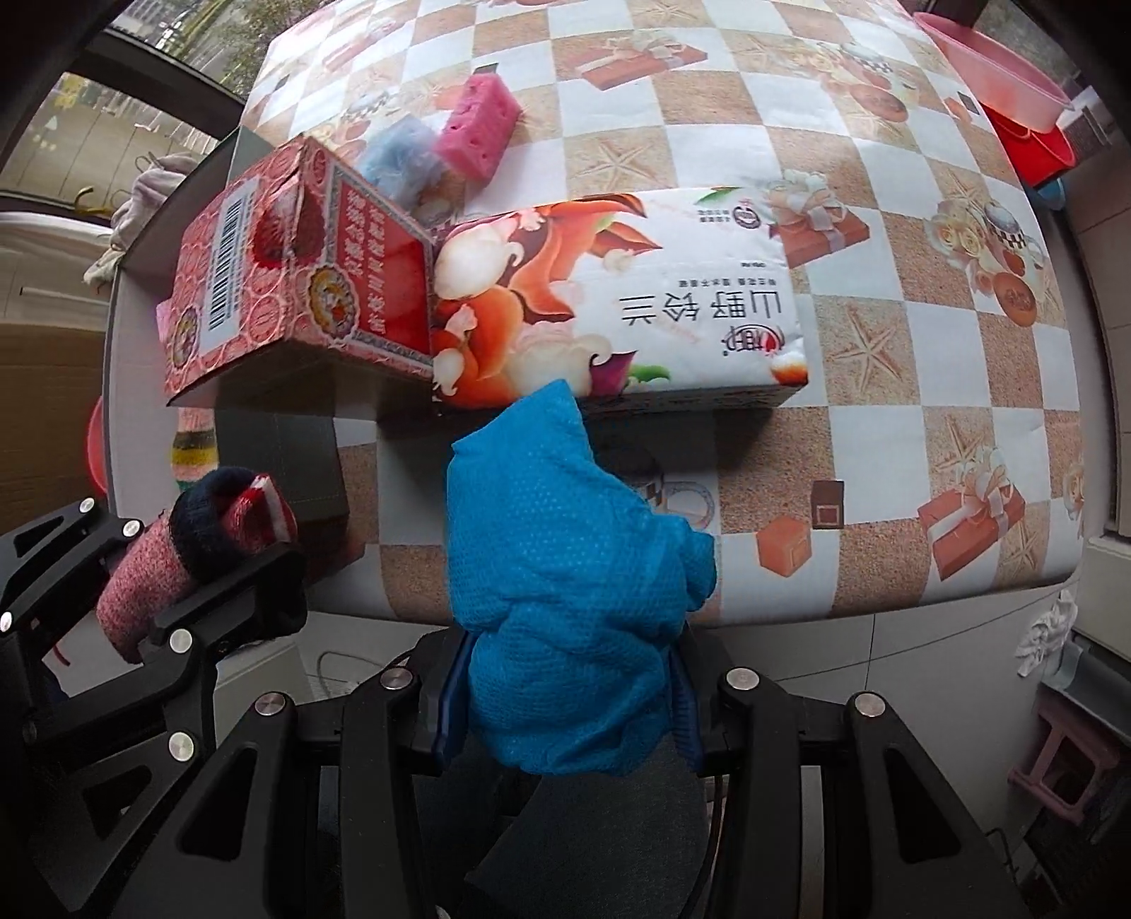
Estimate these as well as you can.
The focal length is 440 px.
<question>What 3D move in camera directions (left/right, up/down, forward/back) takes the blue cloth @ (575, 585) to the position of the pink sponge @ (473, 141)?
A: 58 mm to the right, 218 mm down and 127 mm forward
B: 58 mm to the left, 218 mm down and 127 mm forward
C: 58 mm to the left, 218 mm up and 127 mm forward
D: 58 mm to the right, 218 mm up and 127 mm forward</question>
<answer>C</answer>
<question>Is the width of the blue cloth @ (575, 585) shorter than 90 mm?
A: No
B: Yes</question>
<answer>B</answer>
